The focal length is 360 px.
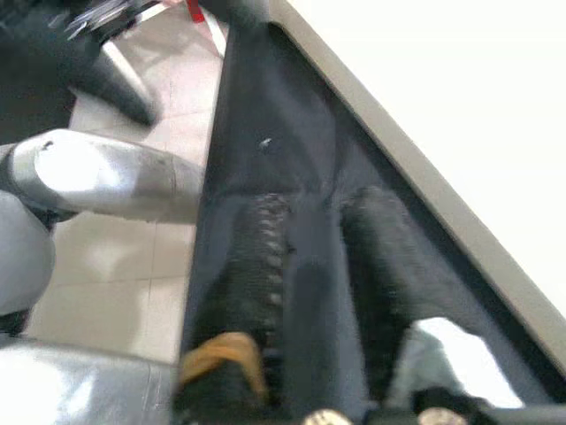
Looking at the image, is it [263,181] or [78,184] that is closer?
[263,181]

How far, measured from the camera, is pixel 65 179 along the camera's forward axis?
0.339m

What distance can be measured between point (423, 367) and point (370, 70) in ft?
0.553

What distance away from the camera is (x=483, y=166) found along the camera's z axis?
160 mm

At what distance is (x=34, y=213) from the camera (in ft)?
1.107

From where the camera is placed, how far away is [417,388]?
0.217 ft

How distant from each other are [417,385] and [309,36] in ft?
0.678

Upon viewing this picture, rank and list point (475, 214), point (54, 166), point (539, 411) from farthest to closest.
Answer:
1. point (54, 166)
2. point (475, 214)
3. point (539, 411)

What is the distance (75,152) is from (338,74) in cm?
27.4

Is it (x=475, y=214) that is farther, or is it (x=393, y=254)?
(x=475, y=214)

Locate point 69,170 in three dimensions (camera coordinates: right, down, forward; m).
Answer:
(-0.207, -0.036, 0.342)

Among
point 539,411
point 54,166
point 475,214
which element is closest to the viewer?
point 539,411

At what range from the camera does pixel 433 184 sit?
0.559 feet

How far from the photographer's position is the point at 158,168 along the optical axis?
415 mm

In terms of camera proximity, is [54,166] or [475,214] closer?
[475,214]

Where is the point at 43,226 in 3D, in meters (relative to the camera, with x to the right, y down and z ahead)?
(-0.230, 0.017, 0.338)

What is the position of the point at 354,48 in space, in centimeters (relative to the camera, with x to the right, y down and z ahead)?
(4.0, -9.2, 20.4)

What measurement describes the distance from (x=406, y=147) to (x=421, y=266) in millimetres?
126

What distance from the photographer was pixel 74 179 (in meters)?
0.344

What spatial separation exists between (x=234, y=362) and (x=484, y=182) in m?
0.136

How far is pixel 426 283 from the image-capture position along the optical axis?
6.3cm

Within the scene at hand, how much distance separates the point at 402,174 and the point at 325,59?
0.275ft

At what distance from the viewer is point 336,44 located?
208 millimetres
